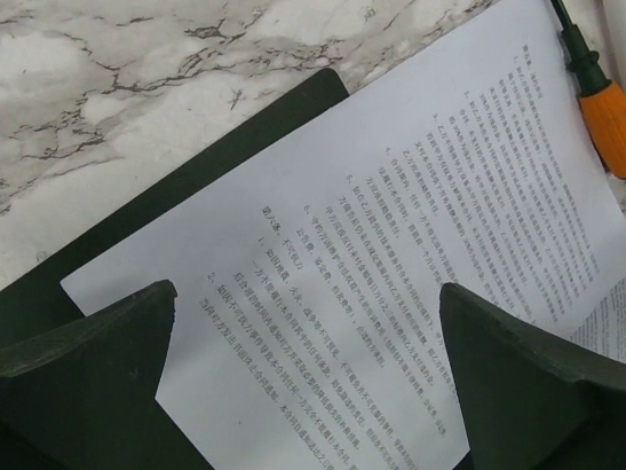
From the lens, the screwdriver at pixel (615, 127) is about 10.7 inches away.
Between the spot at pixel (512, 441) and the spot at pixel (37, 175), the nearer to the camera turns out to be the spot at pixel (512, 441).
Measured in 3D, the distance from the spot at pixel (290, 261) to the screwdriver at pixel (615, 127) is 8.8 inches.
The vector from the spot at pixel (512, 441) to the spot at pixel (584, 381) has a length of 1.2 inches.
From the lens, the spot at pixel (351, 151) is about 8.6 inches away.
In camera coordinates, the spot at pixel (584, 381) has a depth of 2.7 inches.
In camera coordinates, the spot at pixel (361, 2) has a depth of 8.4 inches.
